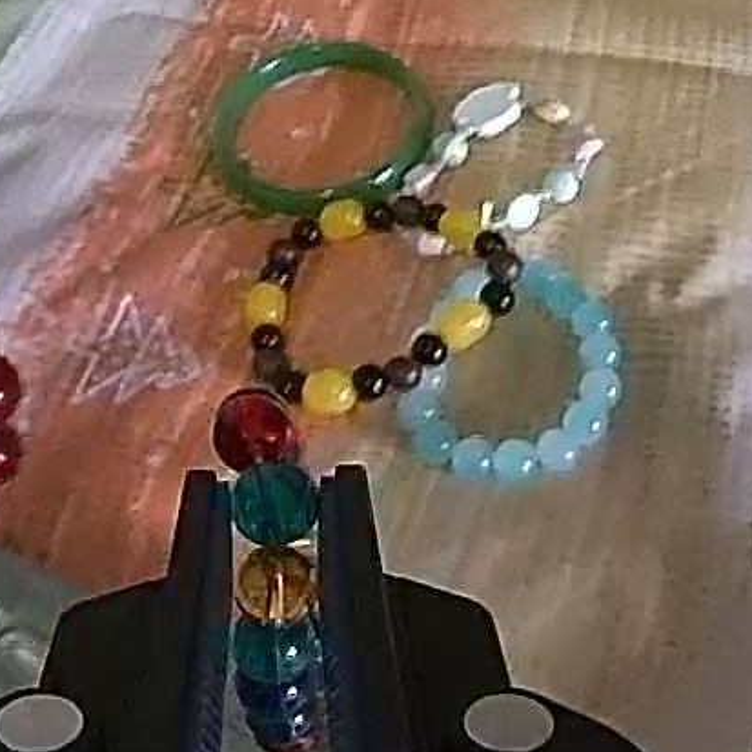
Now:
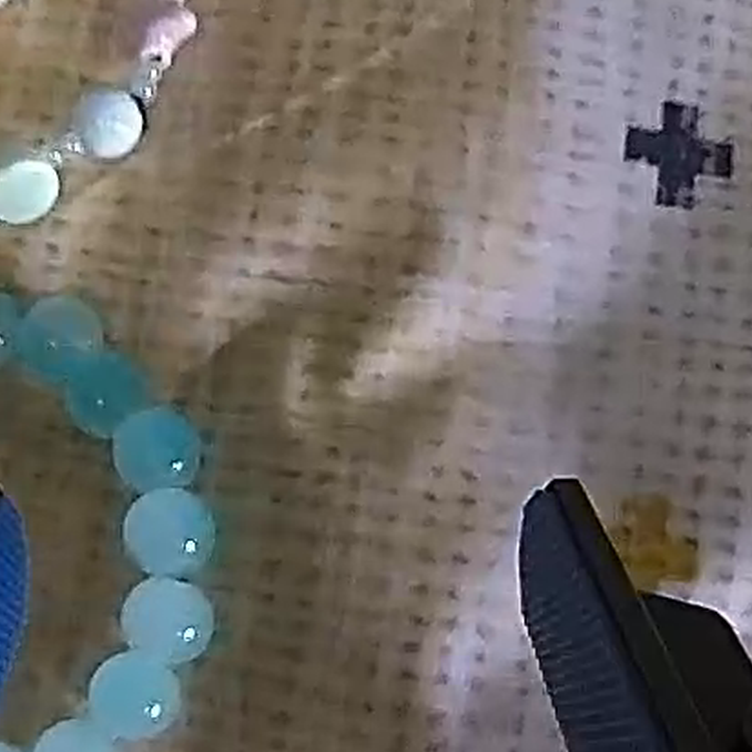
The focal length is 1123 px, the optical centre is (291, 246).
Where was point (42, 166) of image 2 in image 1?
[530, 202]
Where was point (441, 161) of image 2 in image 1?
[717, 209]
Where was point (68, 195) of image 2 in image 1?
[541, 217]
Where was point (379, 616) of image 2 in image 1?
[698, 386]
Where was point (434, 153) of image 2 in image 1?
[714, 207]
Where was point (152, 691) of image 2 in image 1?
[593, 417]
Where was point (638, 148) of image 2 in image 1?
out of view
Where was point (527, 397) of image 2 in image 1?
out of view
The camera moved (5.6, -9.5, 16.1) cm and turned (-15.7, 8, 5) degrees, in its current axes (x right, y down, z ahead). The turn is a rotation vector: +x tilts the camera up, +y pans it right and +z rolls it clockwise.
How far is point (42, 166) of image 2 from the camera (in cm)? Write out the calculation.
Match in image 1: (530, 202)
Lens distortion: small
Corrected for the turn = (530, 202) rotated by (15.7, -8, -5) degrees = (358, -129)
Disparity in x = 358 − 42 = 316 px
Pixels from centre = 358 − 291 = 67 px
Depth = (focal length × move right − pixels from centre × move ahead) ÷ disparity = (1123 × 5.6 − 67 × 16.1) ÷ 316 = (6288.8 − 1078.7) ÷ 316 = 5210.1 ÷ 316 = 16.5 cm
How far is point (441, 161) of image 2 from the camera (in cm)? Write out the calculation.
Match in image 1: (717, 209)
Lens distortion: too large to triangulate
Estimated depth ≈ 15.2 cm
